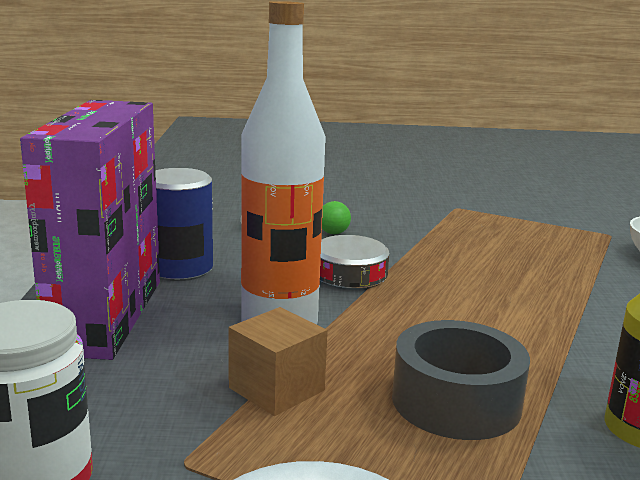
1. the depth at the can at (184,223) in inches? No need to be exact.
roughly 32 inches
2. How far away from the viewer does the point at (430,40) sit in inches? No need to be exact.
roughly 139 inches
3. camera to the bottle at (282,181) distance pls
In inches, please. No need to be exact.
roughly 26 inches
